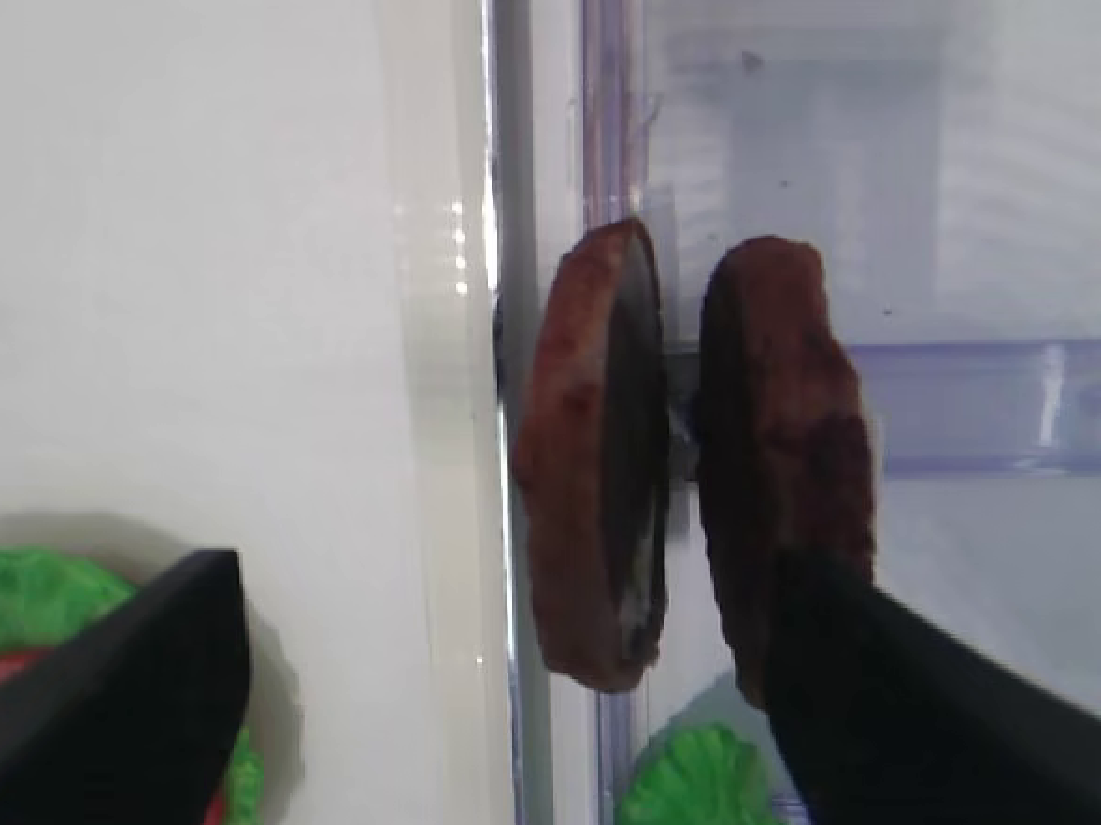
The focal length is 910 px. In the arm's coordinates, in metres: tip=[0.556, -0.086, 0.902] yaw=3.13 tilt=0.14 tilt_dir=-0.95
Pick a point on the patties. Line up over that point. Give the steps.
Patties: pixel (591, 476)
Where the gripper would land: (516, 540)
Gap right in the picture ≈ 0.011 m
Gap up in the picture ≈ 0.011 m
Picture right, in the arm's axes = (cos(yaw), sin(yaw)) = (cos(3.13), sin(3.13)) = (-1.000, 0.012)
Picture up, in the arm's axes = (-sin(yaw), cos(yaw)) = (-0.012, -1.000)
Move = gap right × picture right + gap up × picture up = 0.011 × (-1.000, 0.012) + 0.011 × (-0.012, -1.000) = (-0.011, -0.011) m
Goal = tip + move = (0.556, -0.086) + (-0.011, -0.011) = (0.545, -0.097) m
Distance to move = √((-0.011)² + (-0.011)²) = 0.016 m
Lined up to begin with (within 0.02 m)? 0.016 < 0.02, so yes
